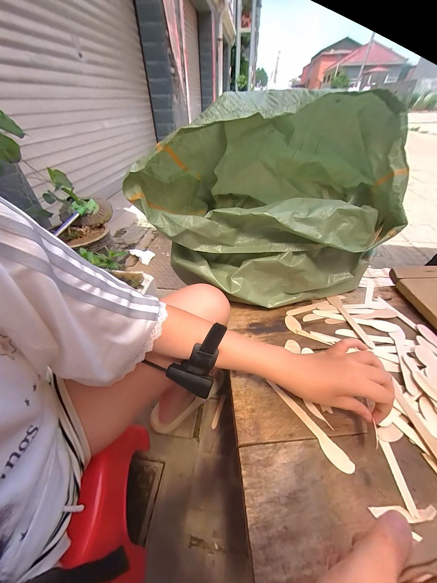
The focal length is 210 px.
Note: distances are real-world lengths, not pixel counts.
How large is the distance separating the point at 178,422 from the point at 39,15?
2437 mm

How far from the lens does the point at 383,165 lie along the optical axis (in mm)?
387

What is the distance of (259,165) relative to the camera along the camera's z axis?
55.5 cm

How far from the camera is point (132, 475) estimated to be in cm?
57.4

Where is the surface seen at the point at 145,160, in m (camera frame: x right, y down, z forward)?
(-0.124, -0.223, 0.366)

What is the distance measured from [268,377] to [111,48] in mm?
2689

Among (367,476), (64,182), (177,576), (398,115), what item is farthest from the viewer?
(64,182)

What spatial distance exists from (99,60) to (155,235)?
147.5 centimetres

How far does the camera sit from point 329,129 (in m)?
0.440

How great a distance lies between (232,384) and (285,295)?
23.0 cm

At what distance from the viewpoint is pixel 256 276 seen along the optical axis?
0.450 m

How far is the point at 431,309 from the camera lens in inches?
17.26

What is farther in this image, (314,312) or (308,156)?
(308,156)

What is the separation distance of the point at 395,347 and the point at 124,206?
1982 millimetres

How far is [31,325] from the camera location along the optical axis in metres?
0.196

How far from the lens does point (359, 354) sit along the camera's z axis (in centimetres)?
30.0

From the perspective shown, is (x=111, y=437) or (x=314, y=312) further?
(x=314, y=312)

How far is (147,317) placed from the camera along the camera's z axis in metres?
0.279

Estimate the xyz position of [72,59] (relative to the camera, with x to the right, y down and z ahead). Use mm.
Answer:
(-1071, -1706, 1578)

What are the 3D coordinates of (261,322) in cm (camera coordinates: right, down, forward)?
(9.2, 6.6, 45.7)

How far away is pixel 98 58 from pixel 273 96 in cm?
225.1

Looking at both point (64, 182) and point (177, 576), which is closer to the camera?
point (177, 576)

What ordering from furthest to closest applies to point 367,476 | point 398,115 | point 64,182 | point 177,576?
point 64,182
point 177,576
point 398,115
point 367,476
